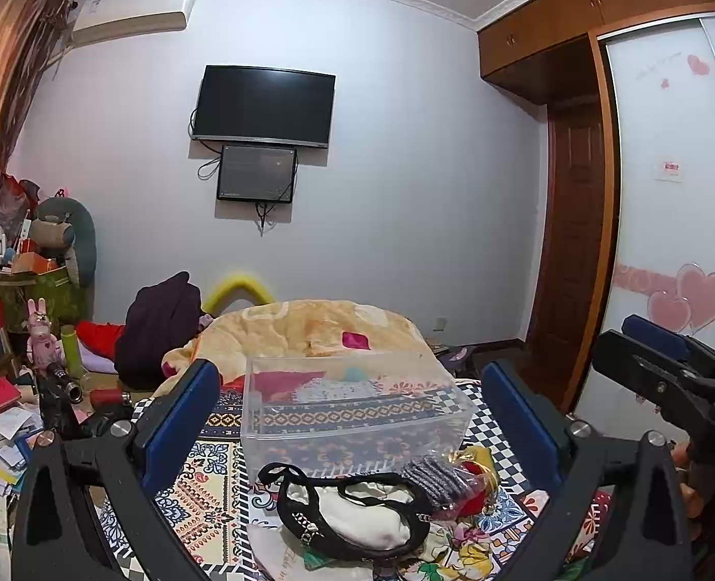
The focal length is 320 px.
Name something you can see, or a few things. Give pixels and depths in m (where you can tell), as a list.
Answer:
- clear plastic box (351, 402)
- black lace garment (351, 510)
- beige blanket (309, 326): 0.948 m
- floral cloth (443, 556)
- wardrobe (674, 198)
- dark garment (161, 320): 0.813 m

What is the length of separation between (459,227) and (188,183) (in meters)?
1.652

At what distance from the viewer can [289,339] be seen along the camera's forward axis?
0.906m

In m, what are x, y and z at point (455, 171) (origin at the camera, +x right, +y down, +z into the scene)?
(0.637, -0.758, 1.856)

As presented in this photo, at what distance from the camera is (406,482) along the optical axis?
0.243m

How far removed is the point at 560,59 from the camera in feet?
3.874

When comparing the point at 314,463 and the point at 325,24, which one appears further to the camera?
the point at 325,24

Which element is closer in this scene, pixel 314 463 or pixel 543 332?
pixel 314 463

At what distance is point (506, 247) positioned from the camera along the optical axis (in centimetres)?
213.0

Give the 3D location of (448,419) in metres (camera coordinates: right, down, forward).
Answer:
(0.098, 0.140, 0.312)

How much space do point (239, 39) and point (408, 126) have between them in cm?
114.7

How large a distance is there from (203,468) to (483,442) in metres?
0.347

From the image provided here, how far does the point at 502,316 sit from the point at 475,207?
35.16 inches

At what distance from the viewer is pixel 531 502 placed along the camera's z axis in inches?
9.96

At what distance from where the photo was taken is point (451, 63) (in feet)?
5.456

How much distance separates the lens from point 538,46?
118.9 centimetres

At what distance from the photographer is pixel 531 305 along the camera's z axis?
2281 mm

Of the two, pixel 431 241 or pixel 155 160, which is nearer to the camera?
pixel 155 160
